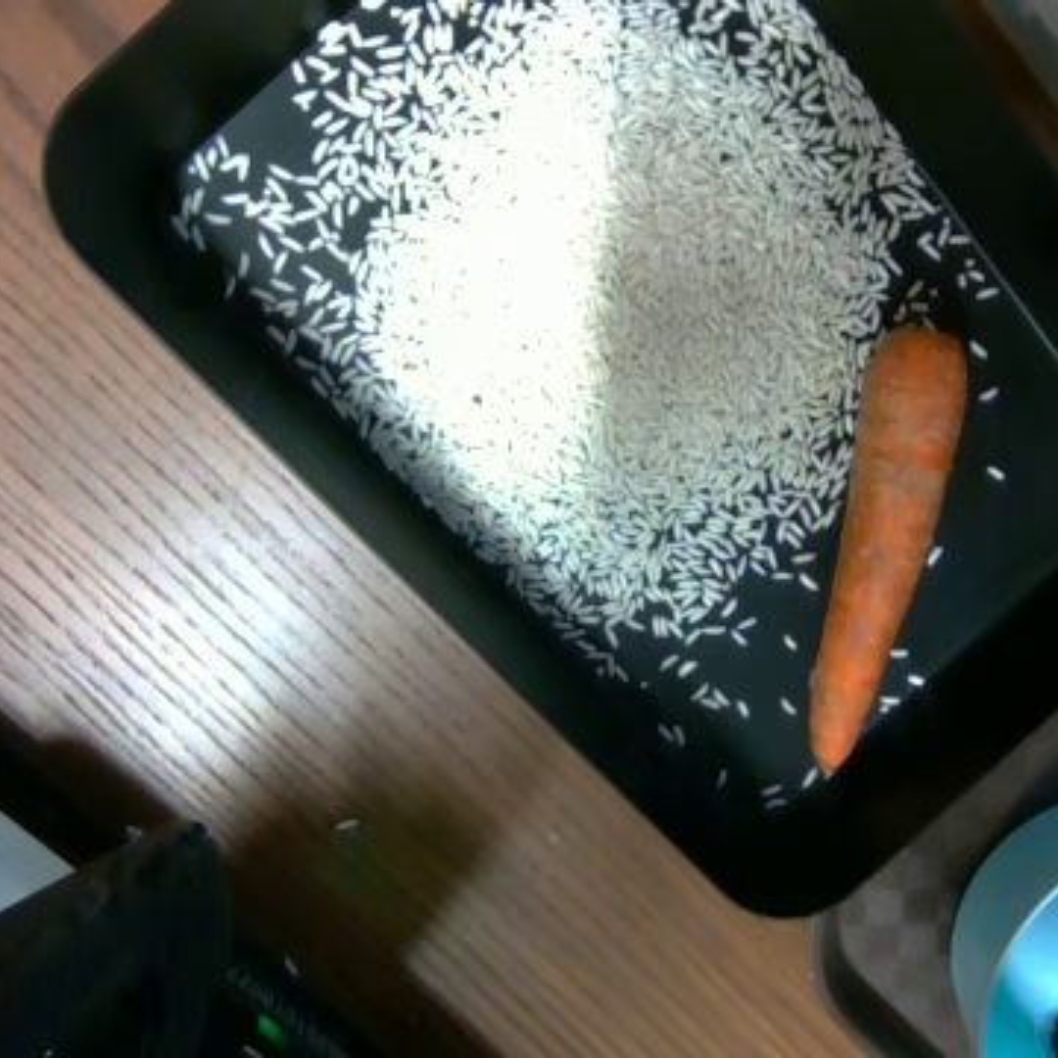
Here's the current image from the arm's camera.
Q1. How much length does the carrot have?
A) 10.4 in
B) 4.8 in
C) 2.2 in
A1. B)

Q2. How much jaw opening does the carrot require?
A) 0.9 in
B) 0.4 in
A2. A)

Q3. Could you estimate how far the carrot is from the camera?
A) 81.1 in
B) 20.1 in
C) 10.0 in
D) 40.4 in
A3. C)

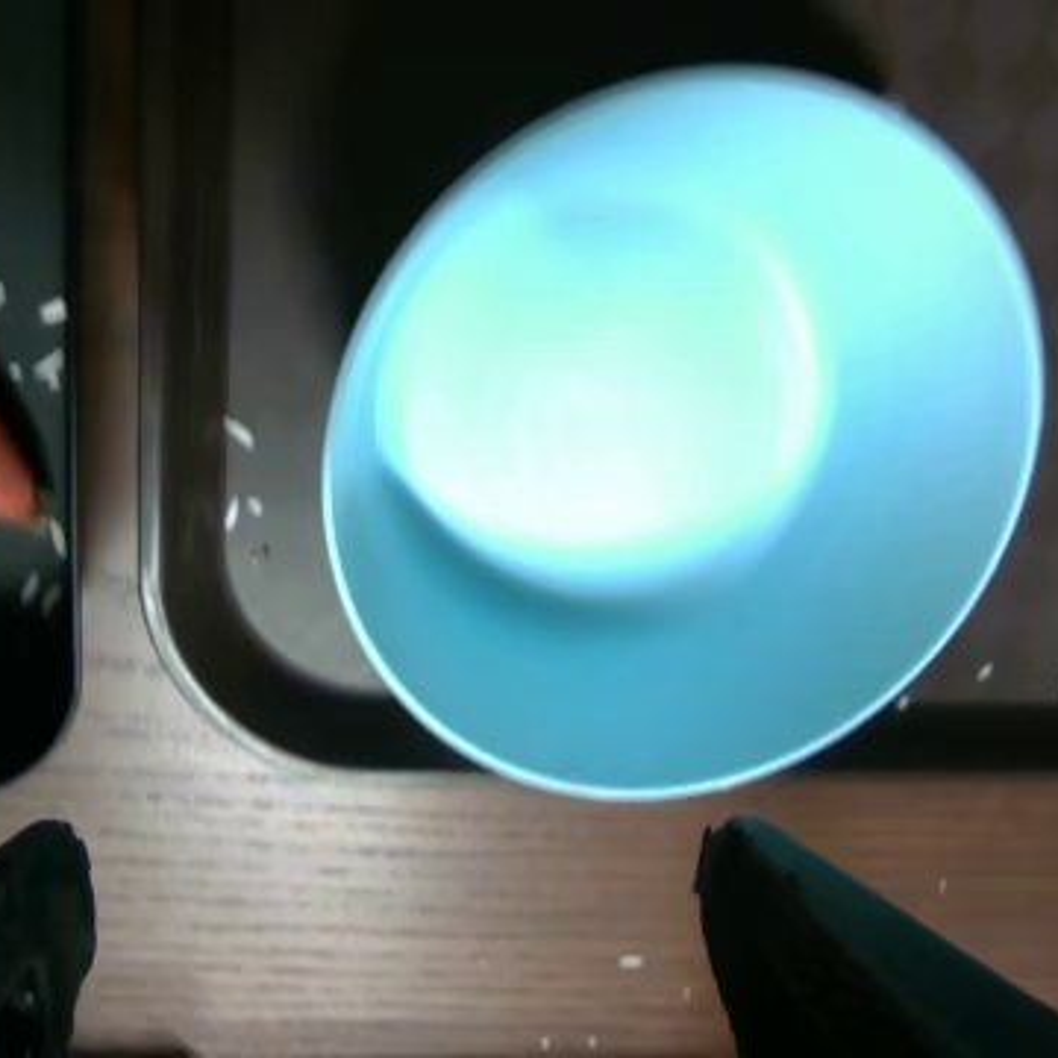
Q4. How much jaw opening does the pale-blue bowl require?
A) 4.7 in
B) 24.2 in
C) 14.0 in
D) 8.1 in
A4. A)

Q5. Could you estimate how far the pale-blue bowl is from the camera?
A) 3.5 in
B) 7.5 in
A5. B)

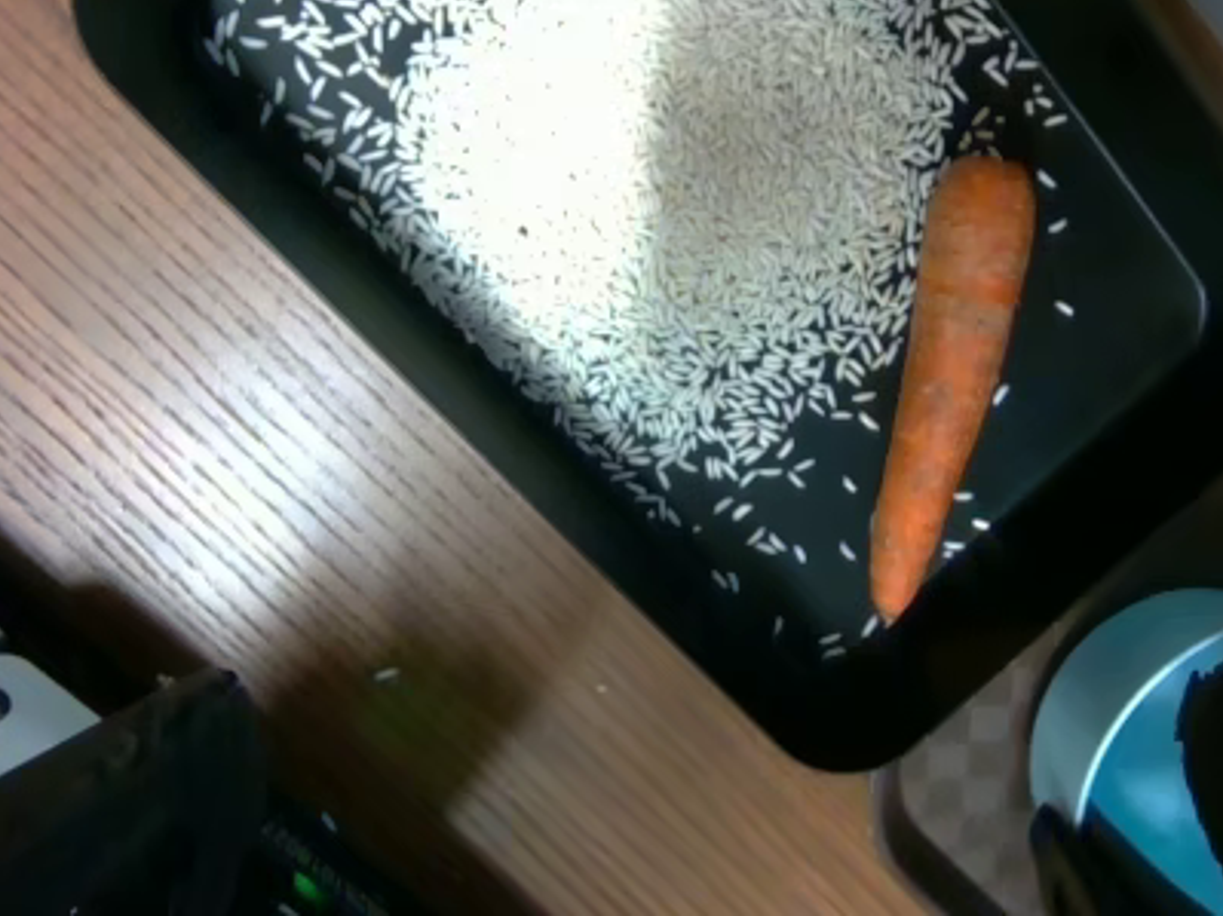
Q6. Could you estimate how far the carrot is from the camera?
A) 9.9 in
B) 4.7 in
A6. A)

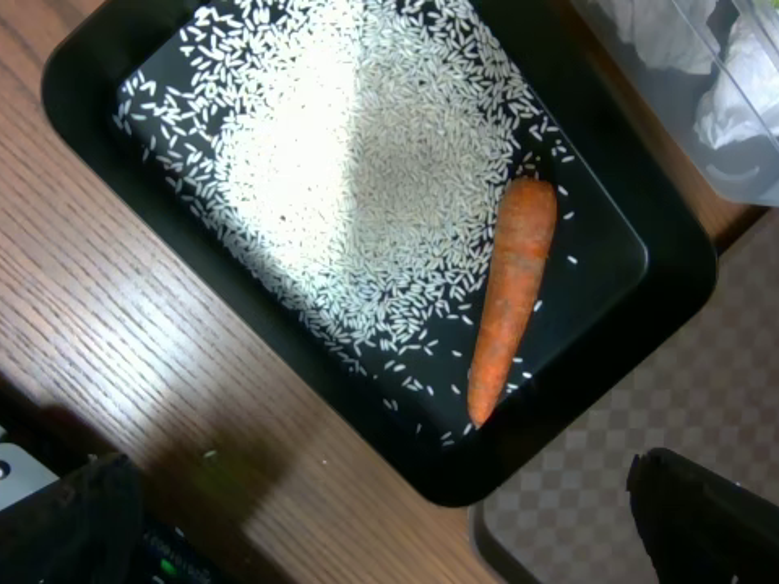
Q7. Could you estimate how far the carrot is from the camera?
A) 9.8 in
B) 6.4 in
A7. A)

